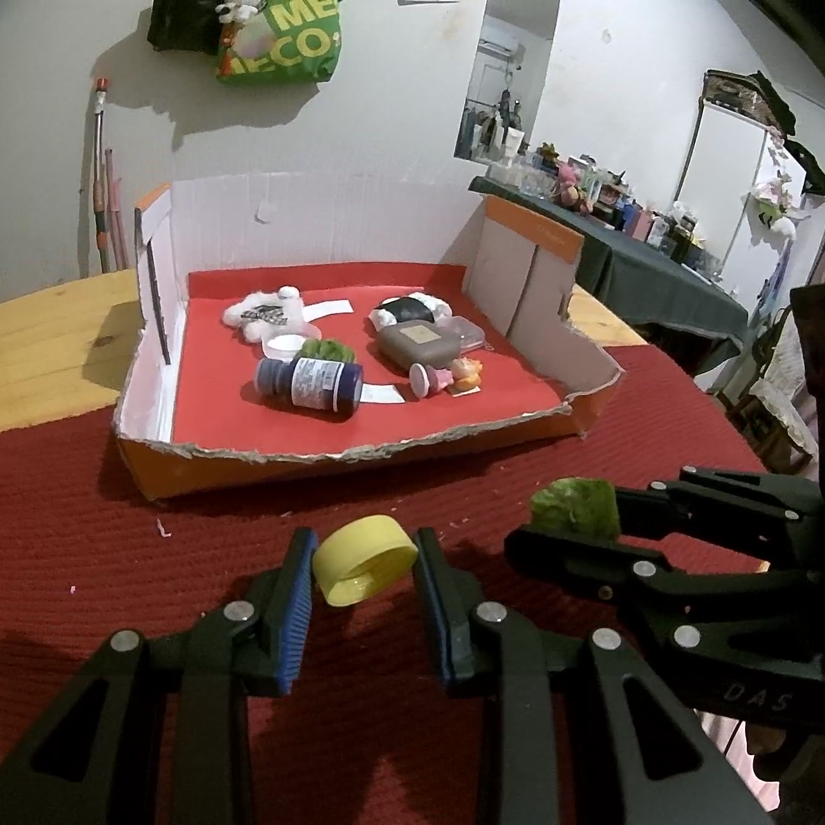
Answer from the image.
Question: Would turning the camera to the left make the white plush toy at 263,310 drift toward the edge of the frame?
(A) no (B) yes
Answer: (A)

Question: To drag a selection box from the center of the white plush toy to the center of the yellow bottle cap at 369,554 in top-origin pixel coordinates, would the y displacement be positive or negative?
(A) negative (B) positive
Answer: (B)

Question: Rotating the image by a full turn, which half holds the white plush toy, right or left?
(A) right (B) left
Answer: (B)

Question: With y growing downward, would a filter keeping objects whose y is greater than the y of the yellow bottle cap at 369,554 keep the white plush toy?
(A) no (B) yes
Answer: (A)

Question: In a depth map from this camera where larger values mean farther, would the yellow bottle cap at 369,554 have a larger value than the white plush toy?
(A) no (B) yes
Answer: (A)

